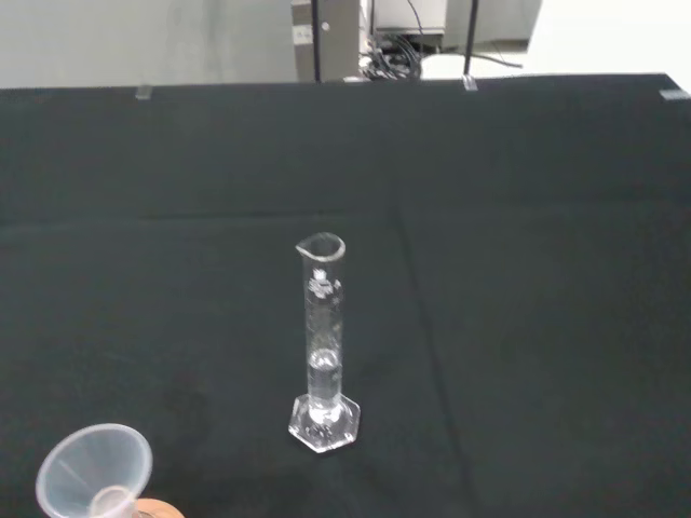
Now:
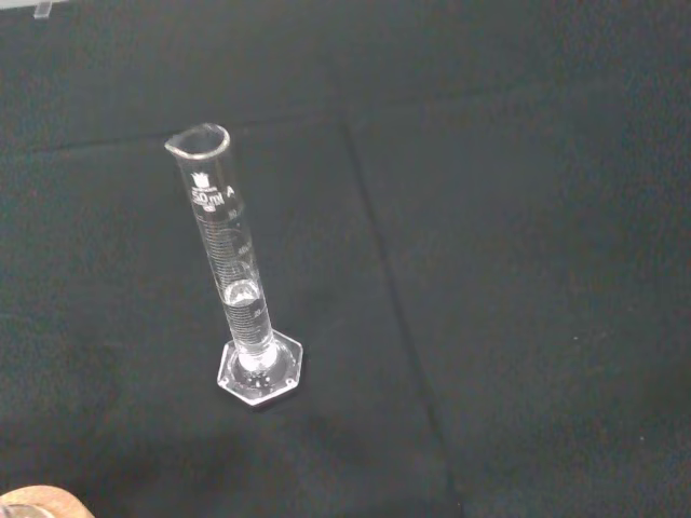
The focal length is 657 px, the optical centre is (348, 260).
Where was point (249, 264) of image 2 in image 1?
[336, 338]
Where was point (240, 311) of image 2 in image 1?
[321, 373]
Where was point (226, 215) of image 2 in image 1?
[330, 301]
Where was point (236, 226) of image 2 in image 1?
[335, 309]
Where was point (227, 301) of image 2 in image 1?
[312, 364]
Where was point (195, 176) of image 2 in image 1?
[315, 271]
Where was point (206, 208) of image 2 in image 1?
[318, 295]
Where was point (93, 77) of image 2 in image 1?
[188, 156]
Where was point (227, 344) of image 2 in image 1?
[297, 398]
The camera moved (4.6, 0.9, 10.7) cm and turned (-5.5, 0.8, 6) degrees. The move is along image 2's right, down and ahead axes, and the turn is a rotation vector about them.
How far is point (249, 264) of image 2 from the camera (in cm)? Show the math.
In image 1: (336, 338)
Lens distortion: small
Without the rotation = (336, 338) rotated by (5.5, -0.8, -6) degrees = (332, 276)
Shift in x = 332 - 249 = 83 px
Pixels from centre = 332 - 348 = -16 px
Depth = (focal length * move right - pixels from centre * move ahead) / shift = (657 * 4.6 - (-16) * 10.7) / 83 = (3022.2 - (-171.2)) / 83 = 3193.4 / 83 = 38.5 cm
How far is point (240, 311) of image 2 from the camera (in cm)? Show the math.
In image 1: (321, 373)
Lens distortion: small
Without the rotation = (321, 373) rotated by (5.5, -0.8, -6) degrees = (321, 312)
Shift in x = 321 - 240 = 81 px
Pixels from centre = 321 - 348 = -27 px
Depth = (focal length * move right - pixels from centre * move ahead) / shift = (657 * 4.6 - (-27) * 10.7) / 81 = (3022.2 - (-288.9)) / 81 = 3311.1 / 81 = 40.9 cm
